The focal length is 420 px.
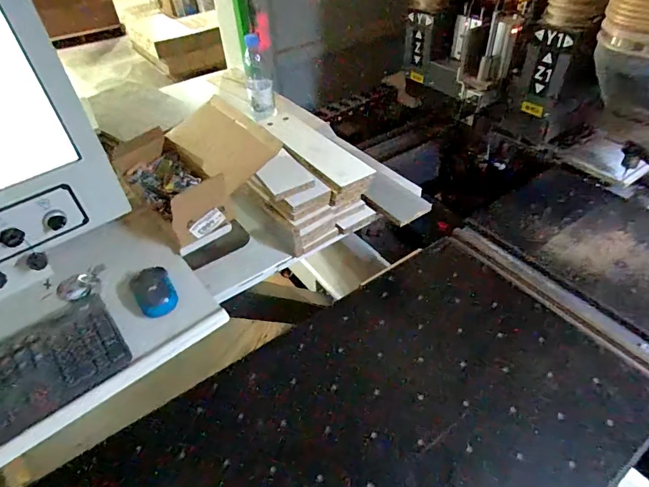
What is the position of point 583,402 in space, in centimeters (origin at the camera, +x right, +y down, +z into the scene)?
(40.5, 24.9, 65.7)

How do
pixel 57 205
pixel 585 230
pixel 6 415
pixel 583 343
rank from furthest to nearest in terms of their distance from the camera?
pixel 585 230 → pixel 583 343 → pixel 57 205 → pixel 6 415

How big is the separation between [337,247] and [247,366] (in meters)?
0.84

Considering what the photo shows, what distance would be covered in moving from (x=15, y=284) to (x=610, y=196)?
4.123 ft

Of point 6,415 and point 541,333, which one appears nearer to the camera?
point 6,415

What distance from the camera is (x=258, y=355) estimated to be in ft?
2.41

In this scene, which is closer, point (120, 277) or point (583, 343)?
point (120, 277)

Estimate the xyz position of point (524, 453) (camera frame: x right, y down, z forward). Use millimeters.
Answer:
(287, 301, 603)

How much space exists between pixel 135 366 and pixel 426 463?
43.7 cm

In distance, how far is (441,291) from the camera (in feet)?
2.75

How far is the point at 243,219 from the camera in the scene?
30.82 inches

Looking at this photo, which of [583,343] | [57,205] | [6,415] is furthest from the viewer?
[583,343]

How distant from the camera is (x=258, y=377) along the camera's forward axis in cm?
70.7

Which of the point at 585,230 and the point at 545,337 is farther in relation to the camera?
the point at 585,230

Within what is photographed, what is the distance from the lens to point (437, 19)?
1.14 m

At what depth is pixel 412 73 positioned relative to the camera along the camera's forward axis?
4.080ft

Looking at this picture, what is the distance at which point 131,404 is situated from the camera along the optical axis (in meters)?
1.15

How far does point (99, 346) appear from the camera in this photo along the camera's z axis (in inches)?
23.01

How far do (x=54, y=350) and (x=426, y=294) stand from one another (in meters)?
0.63

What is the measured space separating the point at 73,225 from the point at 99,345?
203 mm

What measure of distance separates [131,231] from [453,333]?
59.6 centimetres

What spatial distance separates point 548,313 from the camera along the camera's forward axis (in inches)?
31.58

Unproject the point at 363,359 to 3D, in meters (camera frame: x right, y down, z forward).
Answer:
(0.069, 0.203, 0.736)
